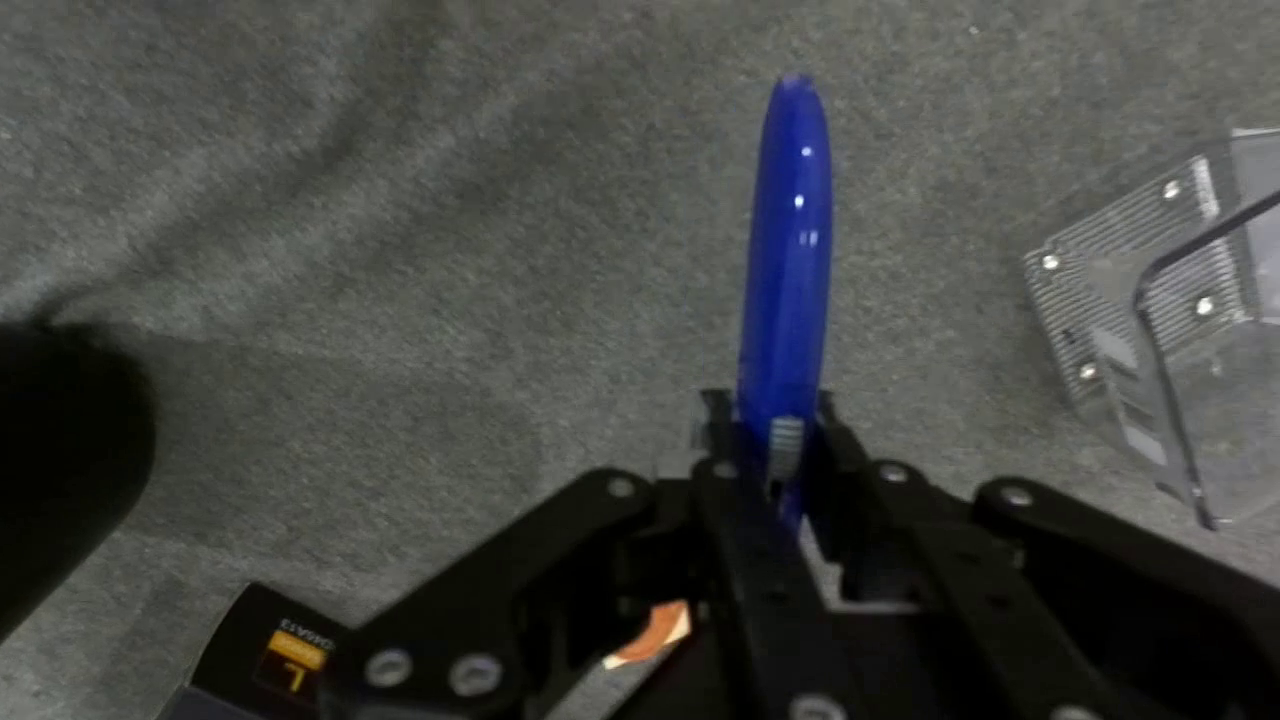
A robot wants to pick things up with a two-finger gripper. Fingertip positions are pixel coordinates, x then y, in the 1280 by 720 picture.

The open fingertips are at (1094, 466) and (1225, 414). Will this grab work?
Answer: Yes

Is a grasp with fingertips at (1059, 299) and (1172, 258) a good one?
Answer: No

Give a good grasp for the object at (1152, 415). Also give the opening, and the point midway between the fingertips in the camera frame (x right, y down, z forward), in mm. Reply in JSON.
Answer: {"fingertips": [[1110, 454], [1199, 424]], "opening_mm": 36, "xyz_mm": [196, 29, 279]}

